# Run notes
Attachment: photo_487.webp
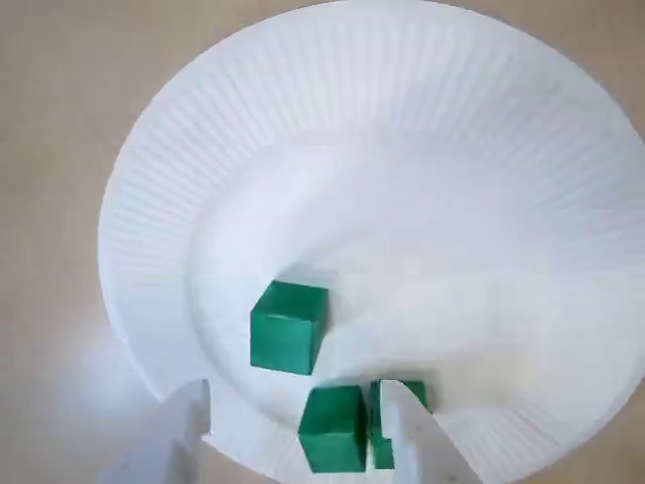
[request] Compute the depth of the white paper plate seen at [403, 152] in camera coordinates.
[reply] roughly 11.6 cm
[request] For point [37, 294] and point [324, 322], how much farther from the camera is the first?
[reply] roughly 4.7 cm
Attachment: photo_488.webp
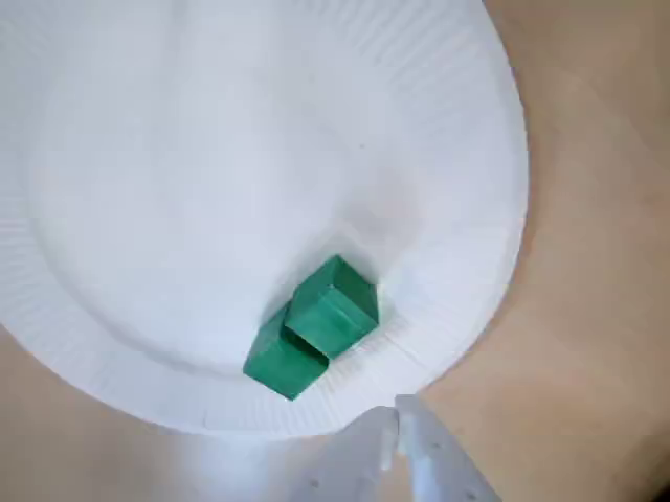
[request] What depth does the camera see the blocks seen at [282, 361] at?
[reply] roughly 13.8 cm
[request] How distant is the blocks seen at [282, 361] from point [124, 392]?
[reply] roughly 9.2 cm
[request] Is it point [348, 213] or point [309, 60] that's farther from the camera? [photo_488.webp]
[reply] point [348, 213]
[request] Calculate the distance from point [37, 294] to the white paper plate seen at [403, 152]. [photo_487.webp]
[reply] roughly 19.0 cm
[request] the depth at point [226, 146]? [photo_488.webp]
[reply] roughly 12.5 cm
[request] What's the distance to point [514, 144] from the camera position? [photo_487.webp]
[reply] roughly 10.8 cm
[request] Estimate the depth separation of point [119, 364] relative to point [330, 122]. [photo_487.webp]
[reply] roughly 7.7 cm
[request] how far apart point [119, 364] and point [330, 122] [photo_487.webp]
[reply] roughly 16.7 cm
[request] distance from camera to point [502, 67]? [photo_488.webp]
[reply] roughly 10.5 cm
